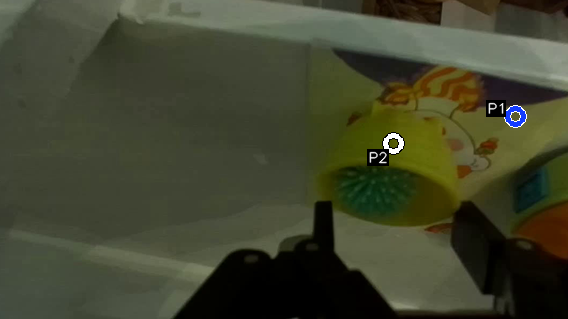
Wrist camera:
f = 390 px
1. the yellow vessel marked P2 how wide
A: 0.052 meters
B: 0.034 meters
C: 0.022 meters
A
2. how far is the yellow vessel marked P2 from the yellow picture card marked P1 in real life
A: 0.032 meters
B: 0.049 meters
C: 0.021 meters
B
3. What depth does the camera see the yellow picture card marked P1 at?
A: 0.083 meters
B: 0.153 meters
B
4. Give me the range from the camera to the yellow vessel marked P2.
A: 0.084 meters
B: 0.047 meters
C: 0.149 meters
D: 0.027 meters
C
